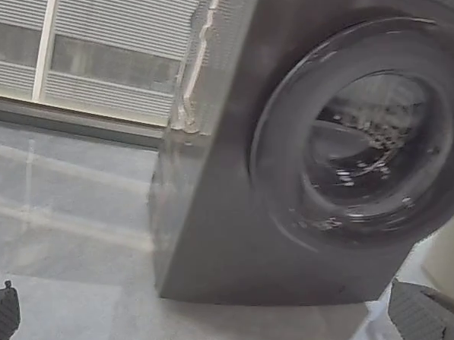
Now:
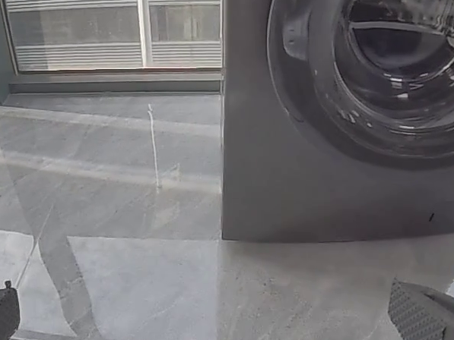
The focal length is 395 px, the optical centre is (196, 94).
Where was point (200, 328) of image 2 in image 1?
out of view
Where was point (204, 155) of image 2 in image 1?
[128, 209]
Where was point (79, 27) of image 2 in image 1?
[11, 52]
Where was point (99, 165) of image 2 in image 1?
[22, 204]
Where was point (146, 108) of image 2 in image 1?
[67, 150]
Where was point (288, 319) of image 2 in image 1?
out of view
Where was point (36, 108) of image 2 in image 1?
out of view
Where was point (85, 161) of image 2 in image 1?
[7, 198]
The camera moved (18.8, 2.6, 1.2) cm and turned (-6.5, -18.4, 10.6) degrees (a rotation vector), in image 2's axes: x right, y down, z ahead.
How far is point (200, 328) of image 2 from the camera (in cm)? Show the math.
In image 1: out of view, so can't triangulate
Depth: about 61.4 cm
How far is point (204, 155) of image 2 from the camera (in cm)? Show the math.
In image 1: (128, 209)
Lens distortion: small
With the camera's turn undone = (128, 209) rotated by (6.5, 18.4, -10.6) degrees = (273, 161)
Shift in x = 273 - 204 = 69 px
Pixels from centre = 273 - 196 = 77 px
Depth = (focal length * move right - pixels from centre * move ahead) / shift = (395 * 18.8 - 77 * 1.2) / 69 = (7426 - 92.4) / 69 = 7333.6 / 69 = 106.3 cm
